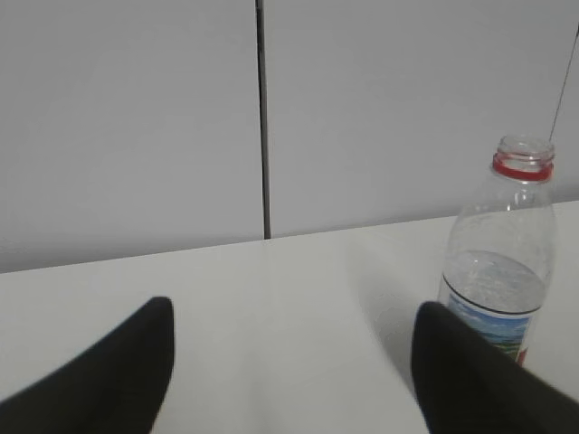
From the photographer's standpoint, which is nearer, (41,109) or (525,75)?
(41,109)

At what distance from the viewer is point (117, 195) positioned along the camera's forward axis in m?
0.52

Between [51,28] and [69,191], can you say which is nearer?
[51,28]

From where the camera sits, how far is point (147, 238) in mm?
553

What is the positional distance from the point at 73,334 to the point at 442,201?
1.584 feet

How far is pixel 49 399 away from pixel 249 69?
44.2cm

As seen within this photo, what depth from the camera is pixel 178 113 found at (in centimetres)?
48.6

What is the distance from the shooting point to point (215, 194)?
542 millimetres

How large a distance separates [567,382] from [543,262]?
0.17m

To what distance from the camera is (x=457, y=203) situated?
636 millimetres

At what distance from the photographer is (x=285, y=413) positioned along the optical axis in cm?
34.6

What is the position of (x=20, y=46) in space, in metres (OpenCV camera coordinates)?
(-0.254, -0.147, 0.423)

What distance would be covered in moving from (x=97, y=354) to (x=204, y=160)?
0.45m

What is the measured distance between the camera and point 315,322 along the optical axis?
436mm

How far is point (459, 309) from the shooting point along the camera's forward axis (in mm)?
286

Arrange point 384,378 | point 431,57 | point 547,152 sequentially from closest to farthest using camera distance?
point 547,152
point 384,378
point 431,57

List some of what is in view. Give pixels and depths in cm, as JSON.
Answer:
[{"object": "bottle", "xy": [503, 263], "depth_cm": 26.6}]

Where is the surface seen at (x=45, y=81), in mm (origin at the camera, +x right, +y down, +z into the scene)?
(-240, -119, 443)
